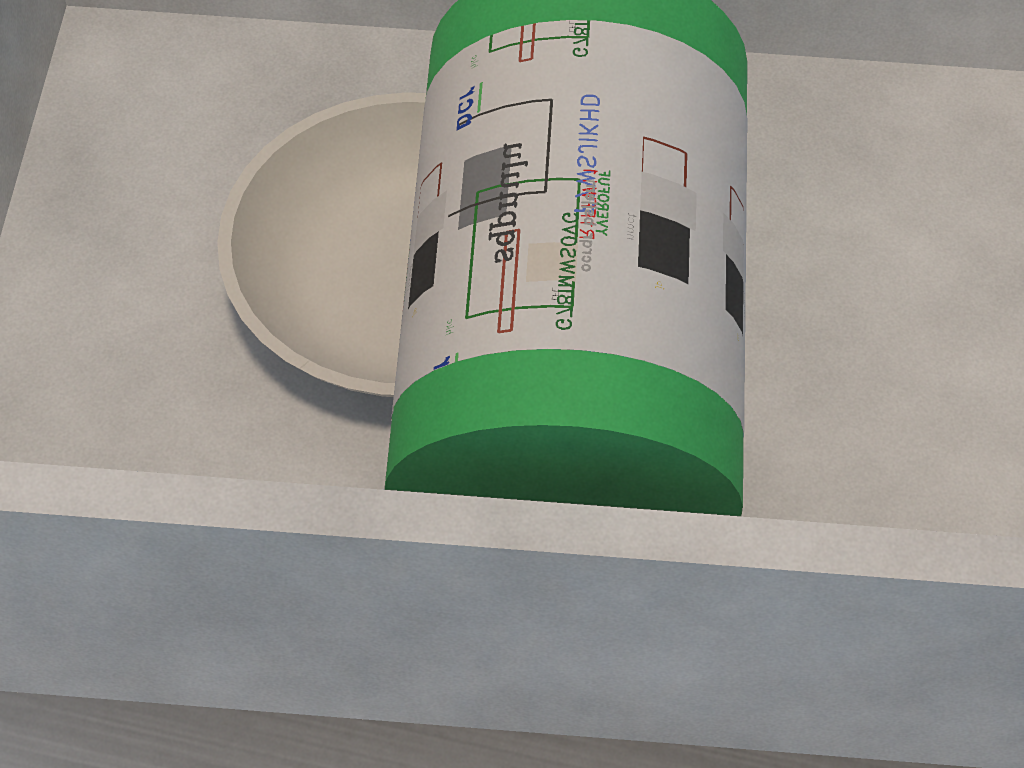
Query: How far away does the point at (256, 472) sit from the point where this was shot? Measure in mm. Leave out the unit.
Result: 419
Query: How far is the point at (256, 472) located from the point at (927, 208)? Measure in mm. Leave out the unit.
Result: 174
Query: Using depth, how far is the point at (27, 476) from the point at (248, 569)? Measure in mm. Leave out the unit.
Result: 42
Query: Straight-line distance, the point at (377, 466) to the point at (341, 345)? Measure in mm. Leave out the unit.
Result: 31
